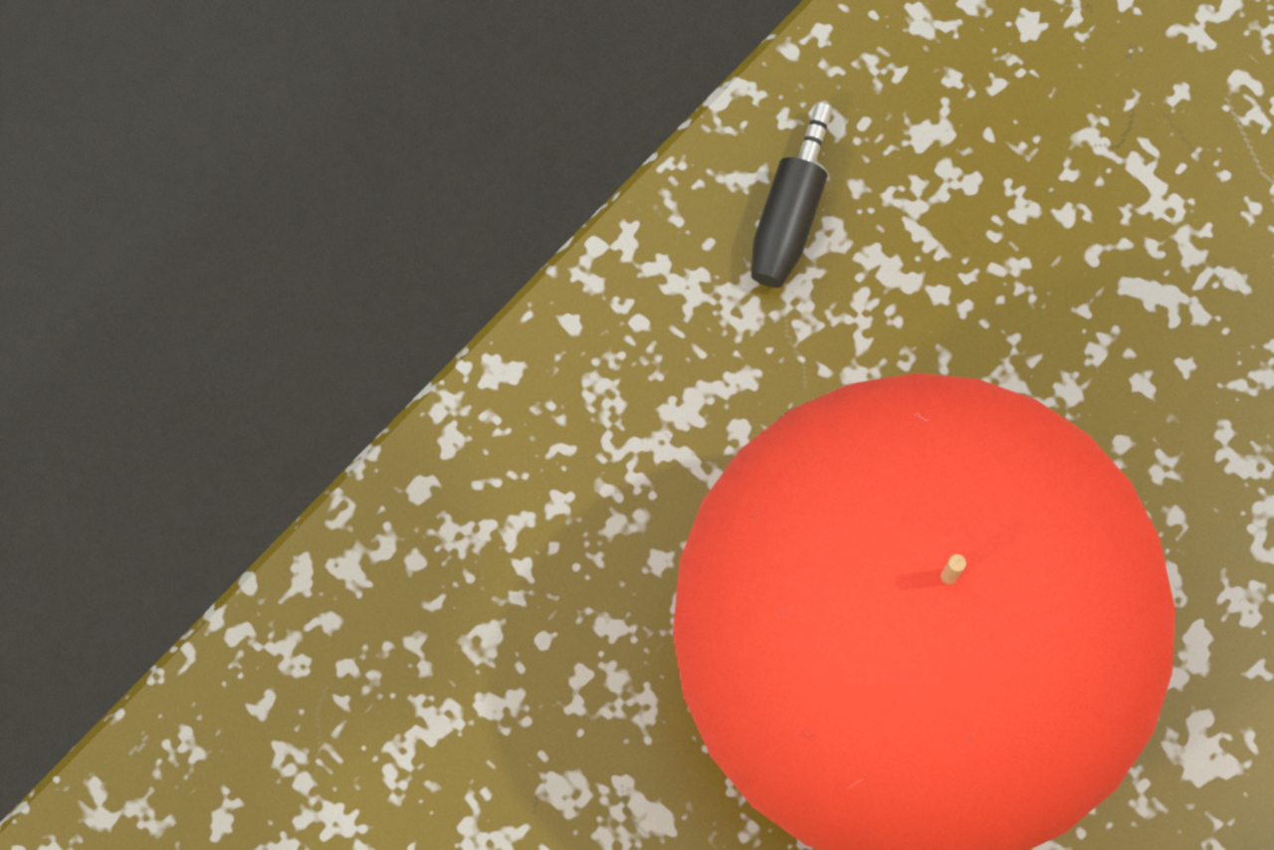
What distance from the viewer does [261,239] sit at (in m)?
1.416

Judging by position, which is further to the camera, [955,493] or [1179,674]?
[1179,674]

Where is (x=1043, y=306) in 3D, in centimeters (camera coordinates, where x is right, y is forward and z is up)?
(7.8, 44.8, 2.3)

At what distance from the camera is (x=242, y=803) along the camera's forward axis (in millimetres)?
424

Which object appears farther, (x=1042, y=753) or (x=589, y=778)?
(x=589, y=778)

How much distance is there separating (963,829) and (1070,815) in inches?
0.76

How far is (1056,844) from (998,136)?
0.137m

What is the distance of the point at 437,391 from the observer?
0.444m

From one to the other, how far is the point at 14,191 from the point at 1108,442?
1099 millimetres

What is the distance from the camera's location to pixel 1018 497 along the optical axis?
362mm

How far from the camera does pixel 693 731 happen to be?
0.427 meters

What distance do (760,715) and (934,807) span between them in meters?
0.030

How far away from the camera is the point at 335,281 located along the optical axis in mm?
1409

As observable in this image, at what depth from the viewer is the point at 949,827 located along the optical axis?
1.195ft

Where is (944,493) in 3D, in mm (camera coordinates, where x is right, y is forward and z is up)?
(47, 361, -11)

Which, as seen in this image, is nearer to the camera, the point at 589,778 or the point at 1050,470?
the point at 1050,470

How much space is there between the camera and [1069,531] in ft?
1.188
